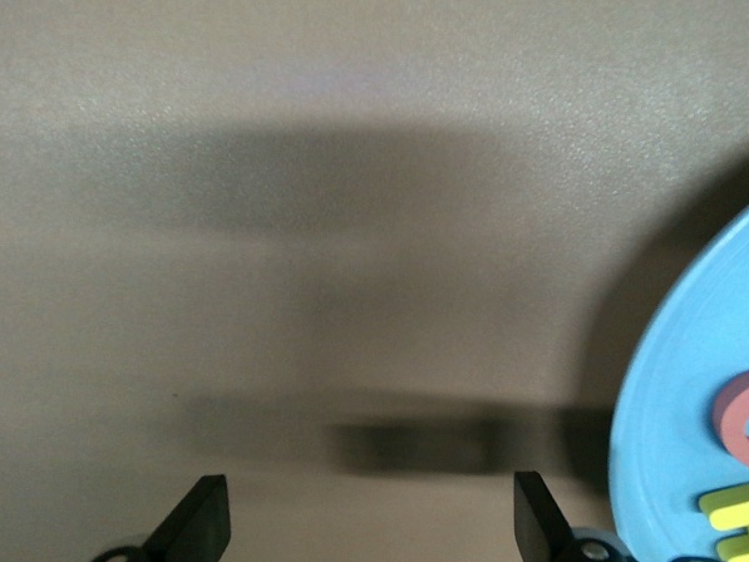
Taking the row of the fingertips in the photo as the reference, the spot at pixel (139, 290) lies above it.
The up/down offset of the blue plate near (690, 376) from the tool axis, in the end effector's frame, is 0.04 m up.
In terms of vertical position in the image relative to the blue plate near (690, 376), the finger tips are further down.
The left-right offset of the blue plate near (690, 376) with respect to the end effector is 0.10 m to the right.
